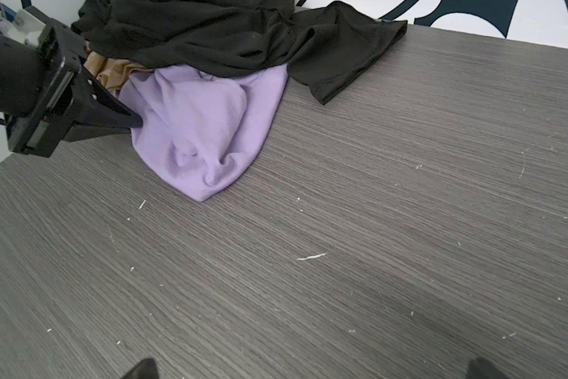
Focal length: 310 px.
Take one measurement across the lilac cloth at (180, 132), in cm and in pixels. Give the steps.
Actual span ≈ 14.9 cm
Edges: (131, 133), (267, 132)
Span in the image = √((267 - 131)² + (133 - 132)²) = 136 px
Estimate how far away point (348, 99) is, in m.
0.357
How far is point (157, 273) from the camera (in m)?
0.270
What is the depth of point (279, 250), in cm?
26.2
